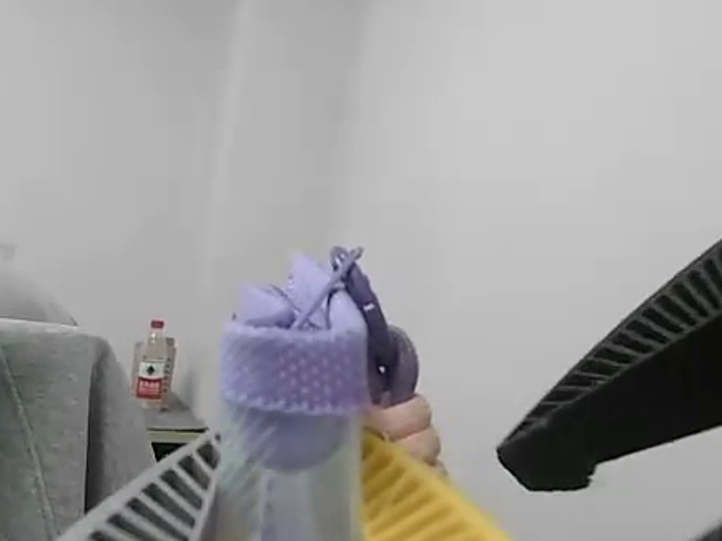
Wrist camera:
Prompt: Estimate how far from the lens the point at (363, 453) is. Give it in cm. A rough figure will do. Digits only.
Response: 12

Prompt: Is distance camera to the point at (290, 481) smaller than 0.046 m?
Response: no

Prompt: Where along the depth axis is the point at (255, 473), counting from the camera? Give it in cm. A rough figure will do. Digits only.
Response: 10

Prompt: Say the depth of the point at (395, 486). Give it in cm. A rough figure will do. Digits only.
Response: 11

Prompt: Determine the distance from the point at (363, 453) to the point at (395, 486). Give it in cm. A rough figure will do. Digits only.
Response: 1

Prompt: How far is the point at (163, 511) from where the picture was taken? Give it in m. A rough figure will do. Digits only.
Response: 0.10

